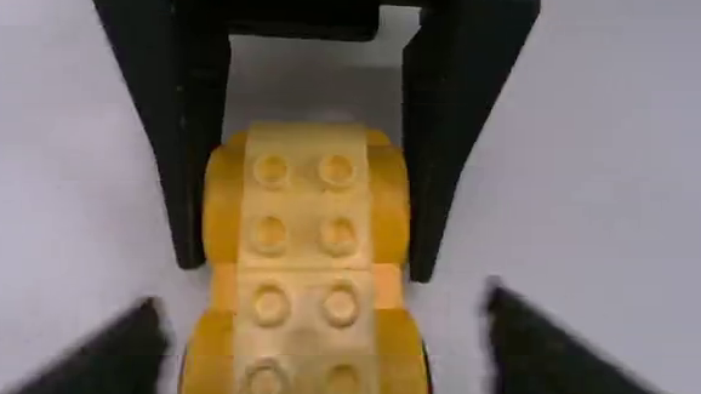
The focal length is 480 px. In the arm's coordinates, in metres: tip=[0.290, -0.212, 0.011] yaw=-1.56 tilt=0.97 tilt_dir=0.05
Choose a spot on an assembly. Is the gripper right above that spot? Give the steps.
Assembly: pixel (307, 269)
Going straight down, the gripper lands at: (327, 323)
Offset right in the image: about -0.005 m
Offset up in the image: about 0.011 m
Image right, in the arm's axes = (cos(yaw), sin(yaw)) = (cos(-1.56), sin(-1.56)) = (0.011, -1.000)
Image up, in the arm's axes = (-sin(yaw), cos(yaw)) = (1.000, 0.011)
Move = offset right * image right + offset up * image up = -0.005 * (0.011, -1.000) + 0.011 * (1.000, 0.011) = (0.011, 0.005) m
New position = tip + move = (0.290, -0.212) + (0.011, 0.005) = (0.301, -0.207) m
Distance to move = sqrt(0.011^2 + 0.005^2) = 0.012 m
Lined up (within 0.02 m)? 0.012 < 0.02, so yes
